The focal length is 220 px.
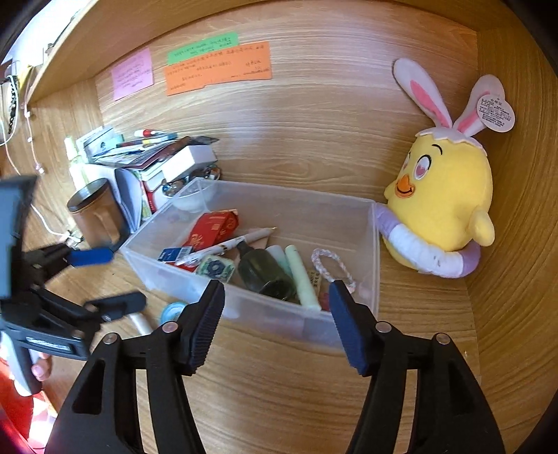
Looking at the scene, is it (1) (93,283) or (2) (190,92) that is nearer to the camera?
(1) (93,283)

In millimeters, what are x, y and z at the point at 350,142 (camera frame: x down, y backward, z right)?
(-135, -293, 115)

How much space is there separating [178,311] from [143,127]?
40.4cm

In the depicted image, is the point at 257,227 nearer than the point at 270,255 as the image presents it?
No

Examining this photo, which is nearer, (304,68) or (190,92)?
(304,68)

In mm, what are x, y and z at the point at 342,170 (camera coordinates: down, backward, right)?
(-98, -325, 109)

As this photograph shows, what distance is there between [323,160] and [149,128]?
369 millimetres

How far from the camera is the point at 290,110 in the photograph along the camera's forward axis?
28.9cm

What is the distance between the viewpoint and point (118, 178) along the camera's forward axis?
0.923ft

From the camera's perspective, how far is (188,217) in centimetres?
30.5

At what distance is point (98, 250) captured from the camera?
0.176m

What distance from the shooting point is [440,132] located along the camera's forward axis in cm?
16.8

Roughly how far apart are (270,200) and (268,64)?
208 millimetres

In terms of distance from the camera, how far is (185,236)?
0.295 meters

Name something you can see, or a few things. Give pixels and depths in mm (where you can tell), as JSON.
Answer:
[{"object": "pale green stick", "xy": [302, 276], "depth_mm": 216}, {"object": "clear plastic bin", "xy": [373, 244]}, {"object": "red packet", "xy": [213, 229], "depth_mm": 278}, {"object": "brown mug", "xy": [96, 213], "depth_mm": 244}, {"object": "pen", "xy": [227, 244], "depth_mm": 255}, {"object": "dark green bottle", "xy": [267, 276], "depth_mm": 194}]

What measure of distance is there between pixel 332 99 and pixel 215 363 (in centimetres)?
35.7

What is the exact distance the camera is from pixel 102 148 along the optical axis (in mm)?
354

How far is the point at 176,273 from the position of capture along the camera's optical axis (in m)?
0.175
